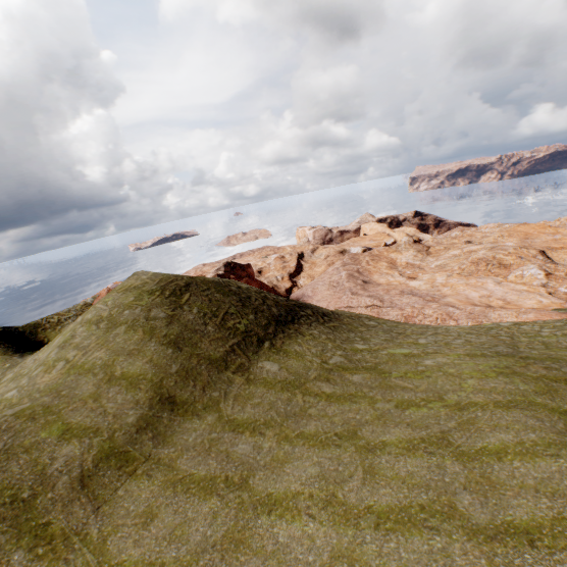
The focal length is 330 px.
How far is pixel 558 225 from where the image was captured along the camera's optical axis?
68.3 meters

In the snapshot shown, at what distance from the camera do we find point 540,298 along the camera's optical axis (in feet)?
105

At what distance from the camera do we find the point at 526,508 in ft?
25.9

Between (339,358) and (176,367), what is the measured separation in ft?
30.0

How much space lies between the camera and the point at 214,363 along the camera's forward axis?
1717cm

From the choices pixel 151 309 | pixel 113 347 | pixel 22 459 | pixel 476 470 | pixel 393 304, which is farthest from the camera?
pixel 393 304

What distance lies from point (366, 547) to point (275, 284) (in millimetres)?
49322

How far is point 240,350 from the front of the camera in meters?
18.6

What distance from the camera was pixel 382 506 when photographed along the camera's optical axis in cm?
892

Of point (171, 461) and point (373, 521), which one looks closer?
point (373, 521)

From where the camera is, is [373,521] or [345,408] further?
[345,408]

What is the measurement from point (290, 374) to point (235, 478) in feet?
21.4

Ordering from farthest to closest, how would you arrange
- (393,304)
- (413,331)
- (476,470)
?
(393,304) > (413,331) > (476,470)

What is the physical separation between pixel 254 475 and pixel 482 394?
31.7 ft

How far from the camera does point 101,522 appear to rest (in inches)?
398

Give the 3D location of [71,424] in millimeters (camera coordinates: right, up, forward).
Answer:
(-8780, -5847, 13459)

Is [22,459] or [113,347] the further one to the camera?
[113,347]

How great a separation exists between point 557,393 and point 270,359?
40.5ft

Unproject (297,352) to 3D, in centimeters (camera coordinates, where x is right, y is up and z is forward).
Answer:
(76, -399, 1923)

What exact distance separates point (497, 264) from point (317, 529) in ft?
133

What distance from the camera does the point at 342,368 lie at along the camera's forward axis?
18.2 metres

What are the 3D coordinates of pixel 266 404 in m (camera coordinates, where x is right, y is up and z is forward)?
(-0.79, -5.45, 15.01)

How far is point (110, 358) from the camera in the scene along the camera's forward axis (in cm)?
1690
